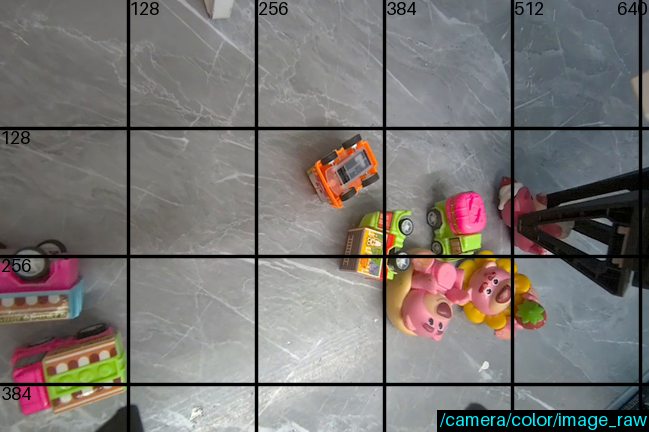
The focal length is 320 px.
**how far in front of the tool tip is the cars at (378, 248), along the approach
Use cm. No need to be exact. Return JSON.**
{"answer_cm": 13}

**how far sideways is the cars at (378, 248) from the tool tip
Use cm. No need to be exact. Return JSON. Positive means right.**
{"right_cm": 5}

